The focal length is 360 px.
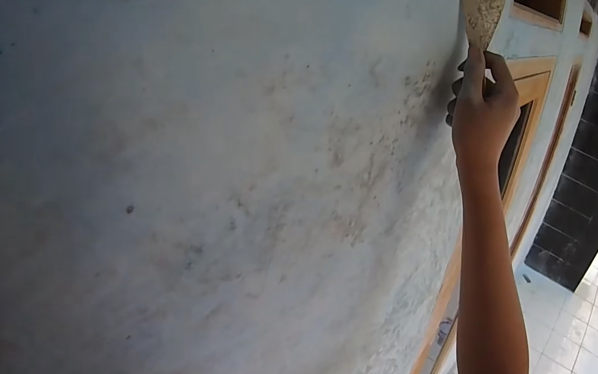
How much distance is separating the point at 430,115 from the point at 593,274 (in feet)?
12.642

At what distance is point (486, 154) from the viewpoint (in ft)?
1.022

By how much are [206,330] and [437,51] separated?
33.2 centimetres

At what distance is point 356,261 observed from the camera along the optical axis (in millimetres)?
390

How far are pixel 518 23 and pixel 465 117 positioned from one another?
308 mm

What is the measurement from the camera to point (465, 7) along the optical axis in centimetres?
31.4

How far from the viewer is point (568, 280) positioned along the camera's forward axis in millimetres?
2539

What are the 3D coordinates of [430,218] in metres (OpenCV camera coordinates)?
(0.192, 0.044, 0.502)

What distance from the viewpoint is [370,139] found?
31.3 centimetres

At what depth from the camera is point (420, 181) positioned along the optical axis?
0.422 meters

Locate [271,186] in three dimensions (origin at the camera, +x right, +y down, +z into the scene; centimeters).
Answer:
(-1.9, 0.0, 25.3)

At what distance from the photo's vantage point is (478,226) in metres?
0.322

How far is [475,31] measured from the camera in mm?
326

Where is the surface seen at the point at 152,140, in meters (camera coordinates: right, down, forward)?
(-0.075, -0.026, 0.172)

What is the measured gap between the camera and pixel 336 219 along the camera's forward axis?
328 millimetres

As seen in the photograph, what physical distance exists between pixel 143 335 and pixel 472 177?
31.5 centimetres
